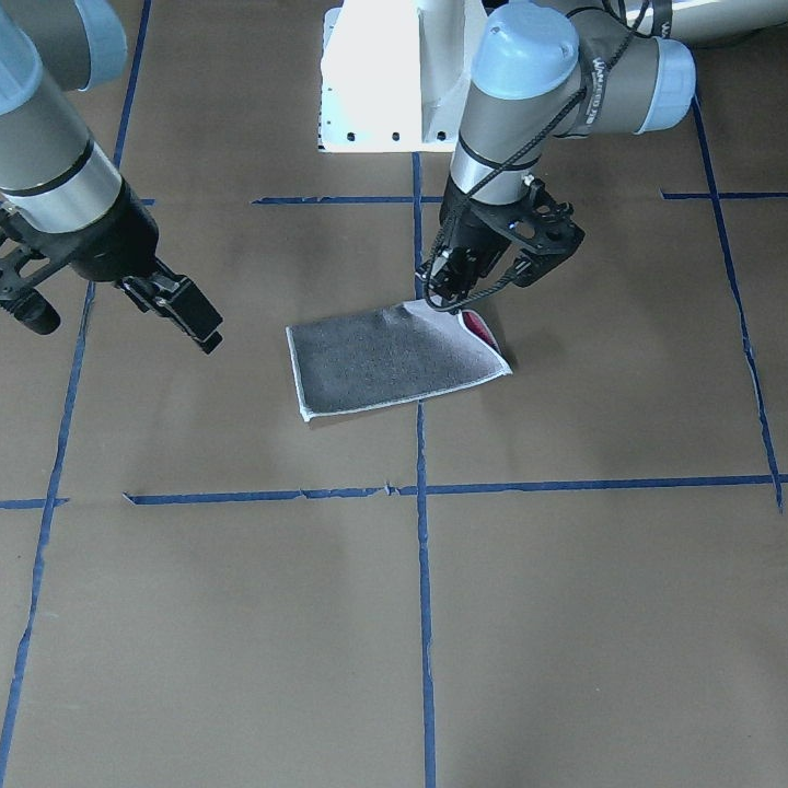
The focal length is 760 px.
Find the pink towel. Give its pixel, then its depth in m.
(407, 350), 0.889 m
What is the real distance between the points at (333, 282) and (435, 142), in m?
0.25
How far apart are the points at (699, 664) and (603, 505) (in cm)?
18.9
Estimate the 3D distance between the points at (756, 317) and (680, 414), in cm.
17.4
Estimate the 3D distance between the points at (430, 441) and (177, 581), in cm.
30.3
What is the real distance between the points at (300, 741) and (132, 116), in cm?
83.2
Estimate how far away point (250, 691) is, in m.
0.74
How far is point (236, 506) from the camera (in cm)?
81.6
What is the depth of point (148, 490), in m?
0.82
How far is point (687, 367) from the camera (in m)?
0.91
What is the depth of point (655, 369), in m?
0.91
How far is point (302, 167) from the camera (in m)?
1.01
